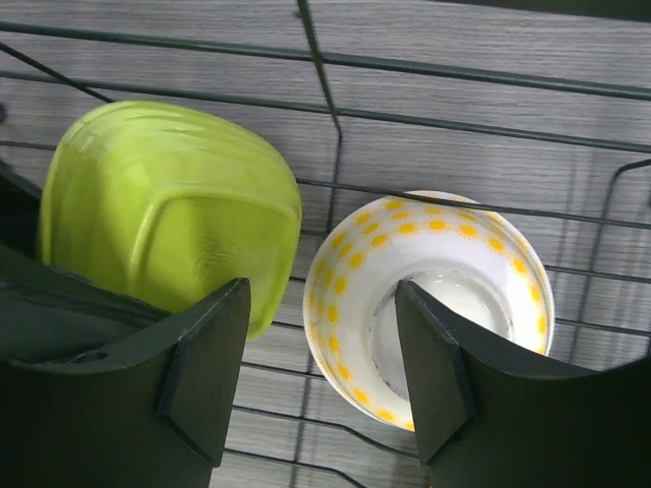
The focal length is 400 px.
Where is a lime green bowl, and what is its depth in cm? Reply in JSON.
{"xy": [168, 203], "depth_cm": 12.1}
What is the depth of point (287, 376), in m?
0.237
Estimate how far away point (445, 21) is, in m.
0.212
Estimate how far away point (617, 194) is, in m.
0.210
